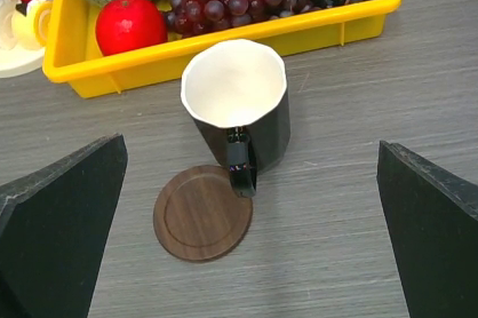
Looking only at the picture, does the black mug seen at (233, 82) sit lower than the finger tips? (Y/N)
N.
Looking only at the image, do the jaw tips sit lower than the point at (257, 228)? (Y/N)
N.
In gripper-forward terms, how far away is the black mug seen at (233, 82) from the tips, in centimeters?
Around 16.5 cm.
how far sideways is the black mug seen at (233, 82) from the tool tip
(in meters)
0.017 m to the left.
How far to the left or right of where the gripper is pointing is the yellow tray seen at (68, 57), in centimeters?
20.5 cm to the left.
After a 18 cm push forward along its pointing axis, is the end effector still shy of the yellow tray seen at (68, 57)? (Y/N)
Y.
